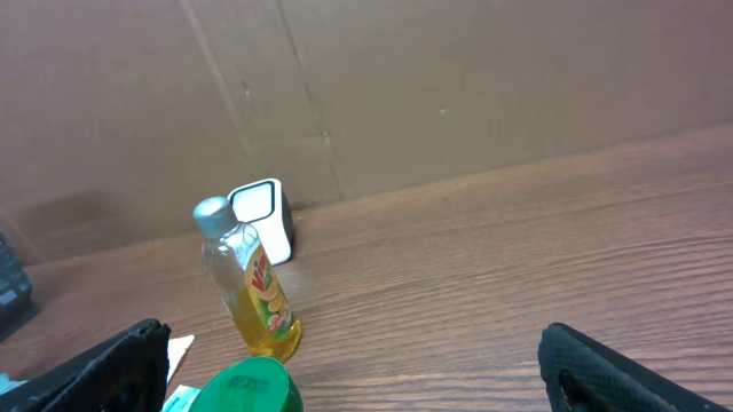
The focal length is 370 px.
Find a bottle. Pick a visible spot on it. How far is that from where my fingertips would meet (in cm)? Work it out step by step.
Where the fingertips would meet: at (362, 340), depth ≈ 9.5 cm
Bottle: at (241, 270), depth ≈ 31.5 cm
Ahead = object depth - fingertip depth = 31.5 - 9.5 = 22.0 cm
Right of the fingertips ≈ -10.3 cm
Down from the fingertips ≈ 2.2 cm
Total distance = sqrt(ahead^2 + right^2 + down^2) = sqrt(22.0^2 + (-10.3)^2 + 2.2^2) = 24.4 cm
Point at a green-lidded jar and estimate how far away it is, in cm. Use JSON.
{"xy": [253, 388], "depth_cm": 22.6}
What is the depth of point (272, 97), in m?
0.594
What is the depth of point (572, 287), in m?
0.335
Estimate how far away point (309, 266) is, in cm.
49.6
